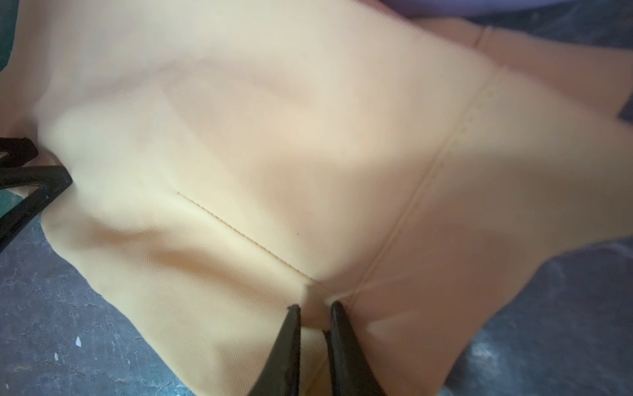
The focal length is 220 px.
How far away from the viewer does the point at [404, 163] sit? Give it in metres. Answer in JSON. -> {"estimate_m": 0.080}
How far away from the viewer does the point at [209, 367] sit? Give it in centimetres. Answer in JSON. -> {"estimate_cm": 11.2}
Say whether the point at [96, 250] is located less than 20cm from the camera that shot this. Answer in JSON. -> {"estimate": true}
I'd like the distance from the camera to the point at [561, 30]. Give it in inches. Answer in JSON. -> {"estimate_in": 2.7}
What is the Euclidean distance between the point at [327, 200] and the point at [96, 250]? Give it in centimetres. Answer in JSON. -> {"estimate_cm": 15.0}
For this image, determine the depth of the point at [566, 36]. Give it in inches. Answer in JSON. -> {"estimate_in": 2.7}
